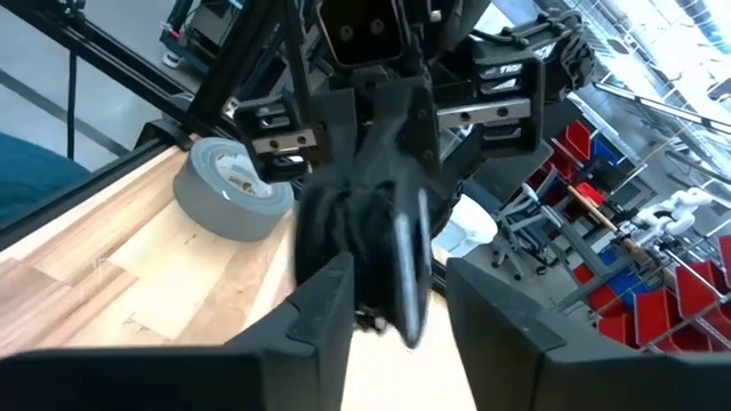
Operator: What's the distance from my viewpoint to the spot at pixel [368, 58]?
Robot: Approximately 20.8cm.
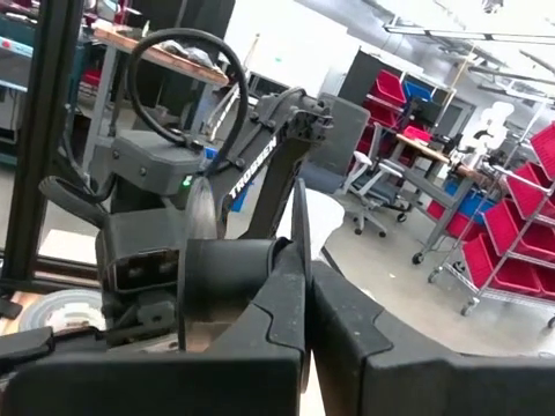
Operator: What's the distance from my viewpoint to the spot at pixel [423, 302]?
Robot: Approximately 292.4cm.
